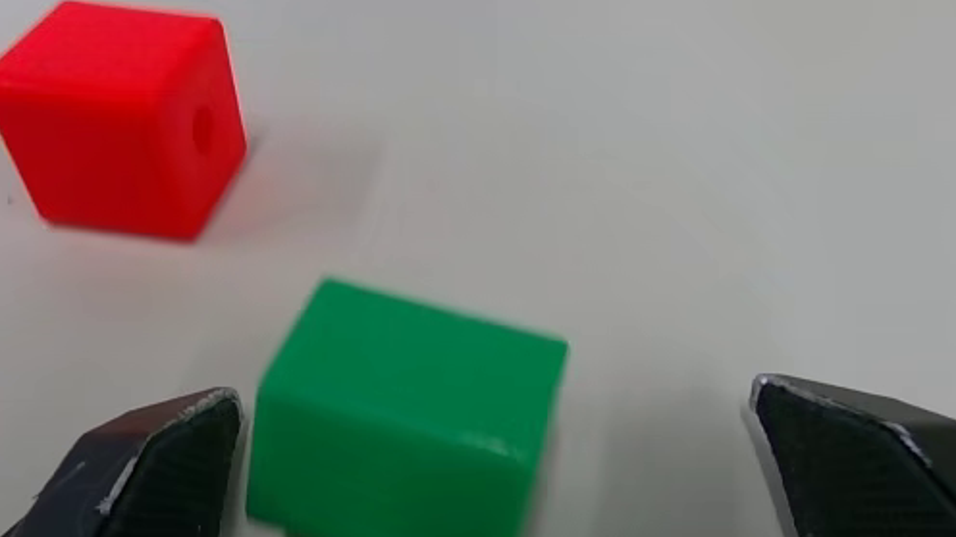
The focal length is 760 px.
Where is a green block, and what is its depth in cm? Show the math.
Pixel: (407, 453)
Endpoints: (257, 397), (538, 472)
Size in the image = sqrt((538 - 257)**2 + (472 - 397)**2) = 291 px
True size ~ 3.2 cm
Distance from the camera = focal length * true size / size in the image = 760 * 3.2 / 291 = 8.4 cm
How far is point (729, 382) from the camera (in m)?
0.11
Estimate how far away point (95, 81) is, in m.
0.11
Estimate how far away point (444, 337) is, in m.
0.09
